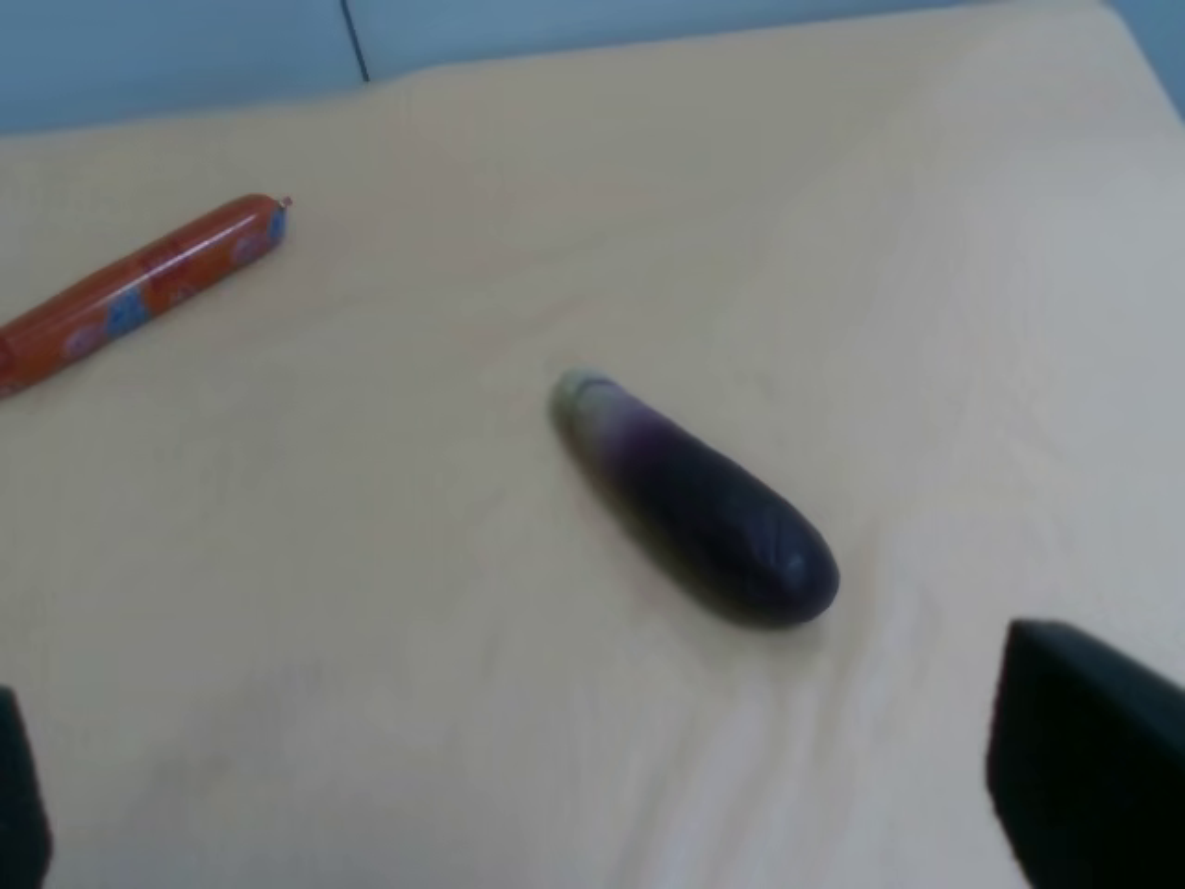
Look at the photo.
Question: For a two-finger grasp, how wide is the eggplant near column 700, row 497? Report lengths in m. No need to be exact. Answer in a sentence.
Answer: I'd estimate 0.05 m.

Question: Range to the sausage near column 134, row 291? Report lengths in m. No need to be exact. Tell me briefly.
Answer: Around 0.53 m.

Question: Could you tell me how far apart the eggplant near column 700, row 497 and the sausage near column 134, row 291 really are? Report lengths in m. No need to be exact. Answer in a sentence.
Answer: It's about 0.29 m.

